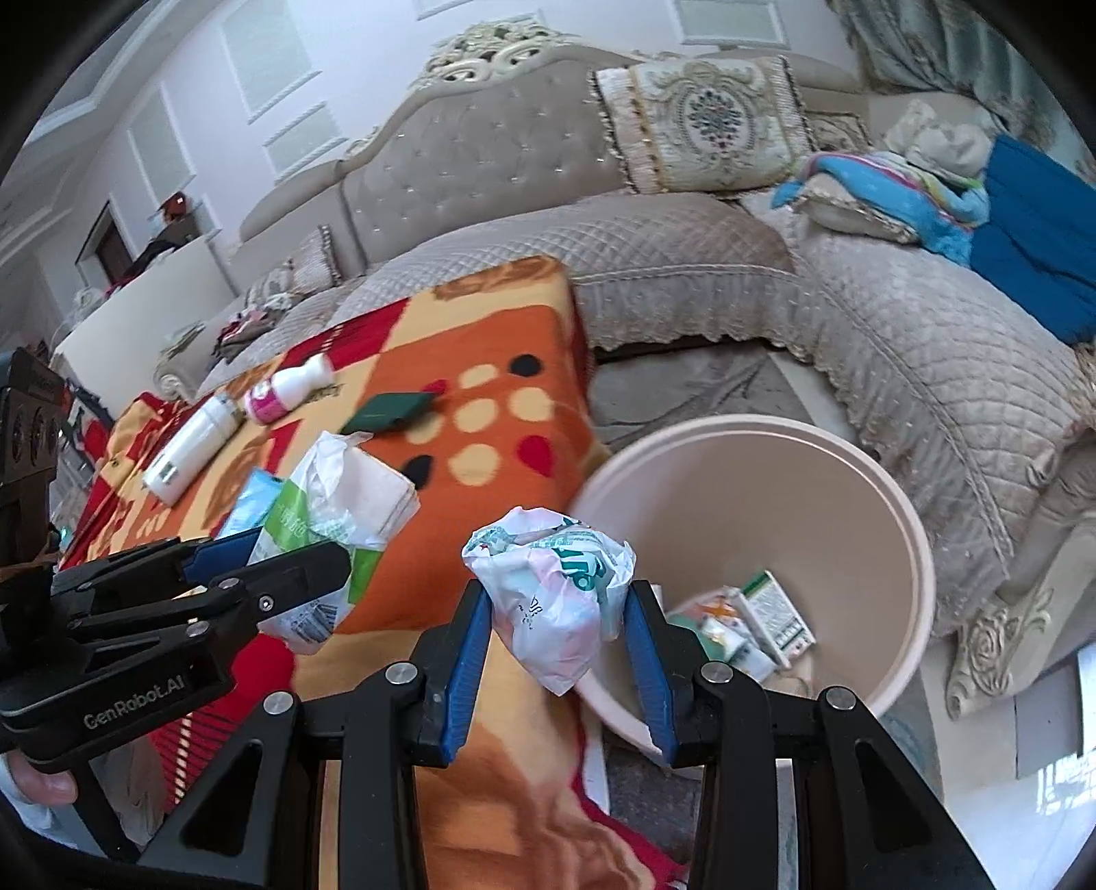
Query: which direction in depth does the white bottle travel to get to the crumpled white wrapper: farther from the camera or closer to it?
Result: Closer
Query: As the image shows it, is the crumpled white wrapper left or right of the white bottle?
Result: Right
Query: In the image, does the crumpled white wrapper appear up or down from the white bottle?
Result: Down
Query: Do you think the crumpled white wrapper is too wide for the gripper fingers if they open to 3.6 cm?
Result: Yes
